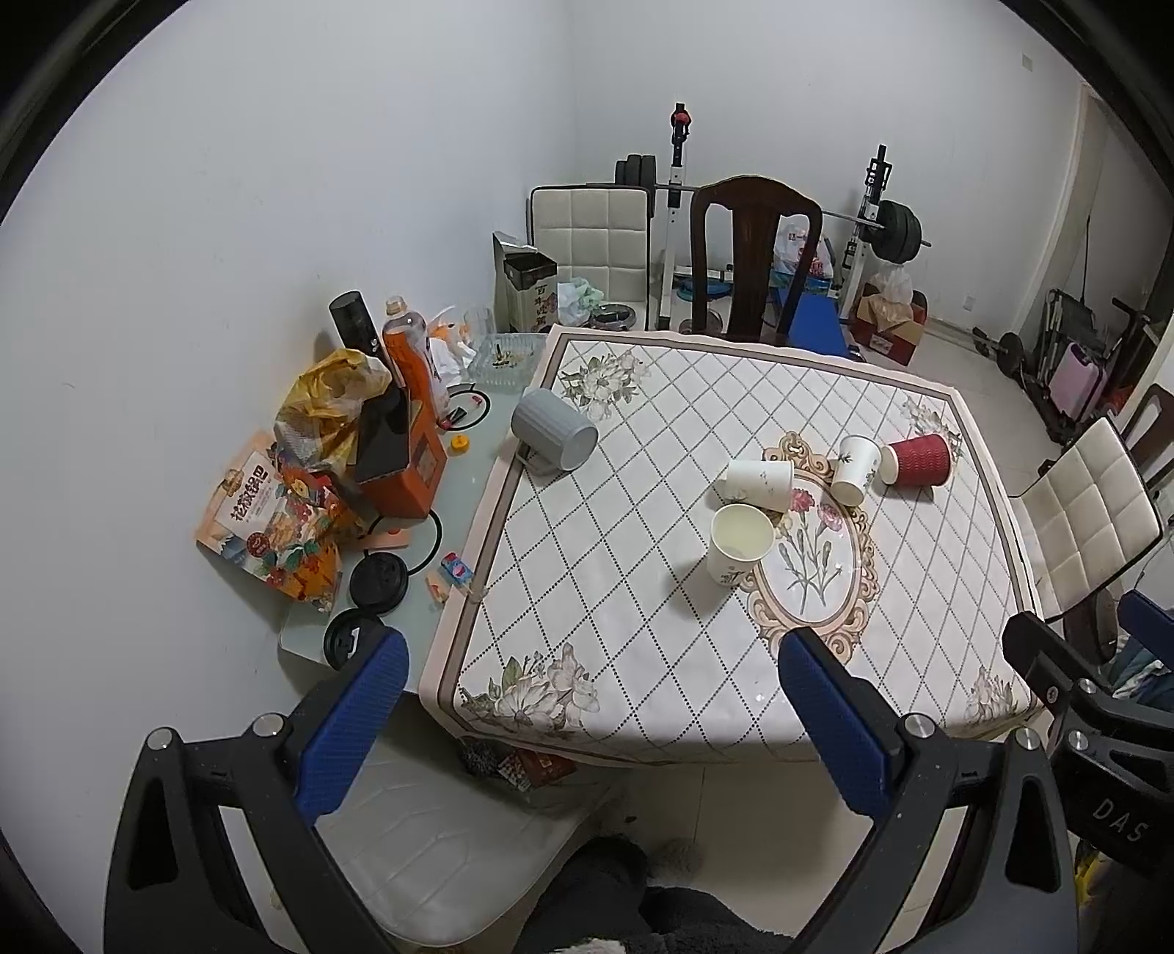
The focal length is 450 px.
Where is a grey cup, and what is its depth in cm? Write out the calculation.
Pixel: (544, 422)
Edge pixels: (518, 404), (589, 454)
Apparent span = sqrt((589 - 518)^2 + (454 - 404)^2) = 87 px
Physical span: about 12.3 cm
Distance = focal length * physical span / apparent span = 450 * 12.3 / 87 = 63.6 cm
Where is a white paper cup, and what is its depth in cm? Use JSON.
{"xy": [739, 531], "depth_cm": 47.5}
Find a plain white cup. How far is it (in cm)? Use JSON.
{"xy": [748, 481], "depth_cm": 55.8}
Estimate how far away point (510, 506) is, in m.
0.613
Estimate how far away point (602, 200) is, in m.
1.254
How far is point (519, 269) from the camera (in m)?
1.116
